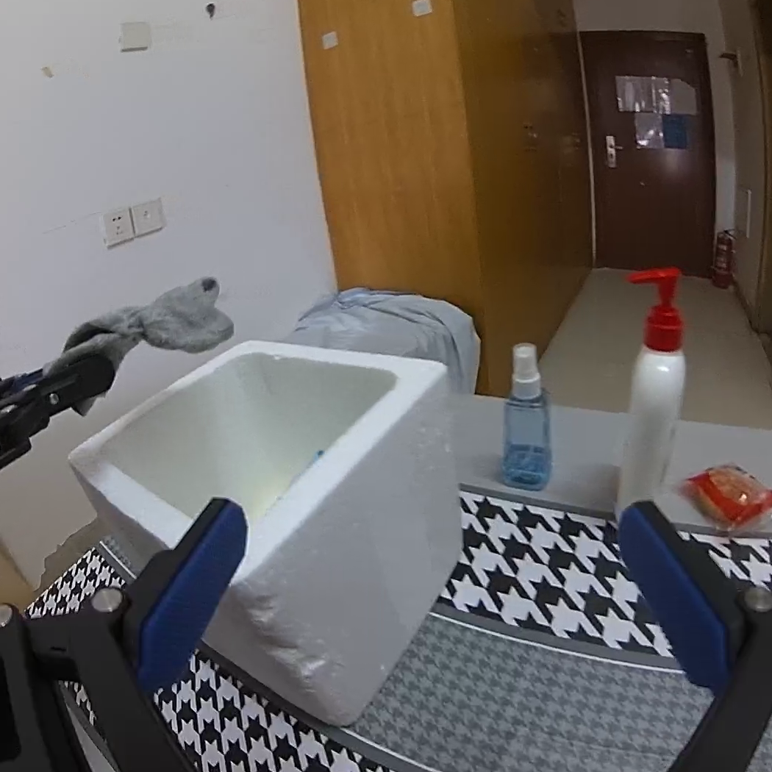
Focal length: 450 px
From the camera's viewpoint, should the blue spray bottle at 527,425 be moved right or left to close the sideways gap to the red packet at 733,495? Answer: right
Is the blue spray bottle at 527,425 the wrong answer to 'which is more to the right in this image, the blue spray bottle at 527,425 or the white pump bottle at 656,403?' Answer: yes
